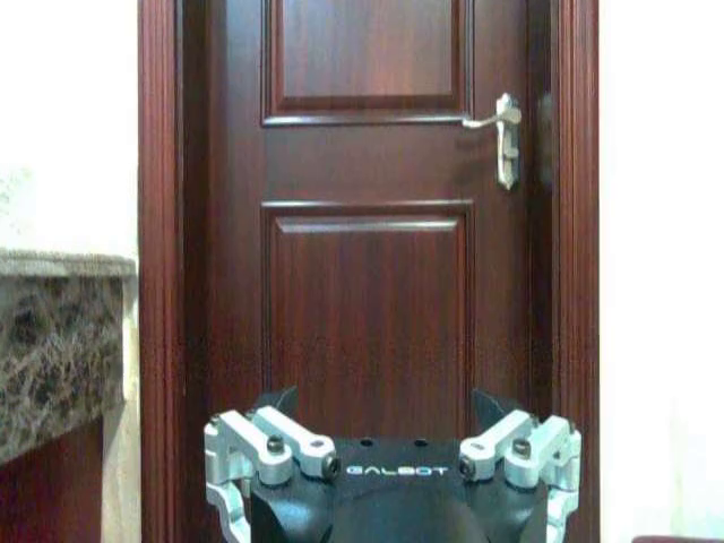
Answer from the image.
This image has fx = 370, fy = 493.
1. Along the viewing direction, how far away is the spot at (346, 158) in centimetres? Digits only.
74.5
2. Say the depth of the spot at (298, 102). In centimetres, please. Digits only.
74.8
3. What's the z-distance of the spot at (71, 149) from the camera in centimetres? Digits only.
65.9
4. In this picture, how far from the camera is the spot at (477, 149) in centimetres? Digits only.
74.0
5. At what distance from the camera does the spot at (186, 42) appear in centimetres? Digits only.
66.9
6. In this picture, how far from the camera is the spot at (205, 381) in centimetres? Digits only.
71.7
